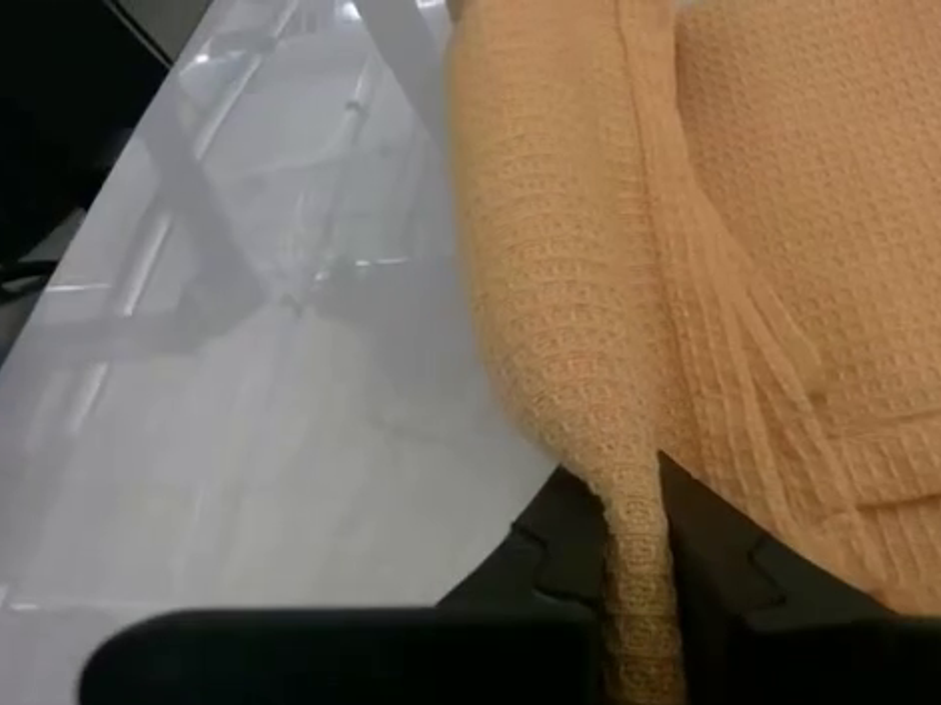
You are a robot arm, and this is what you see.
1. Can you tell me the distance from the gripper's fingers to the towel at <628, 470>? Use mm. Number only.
22
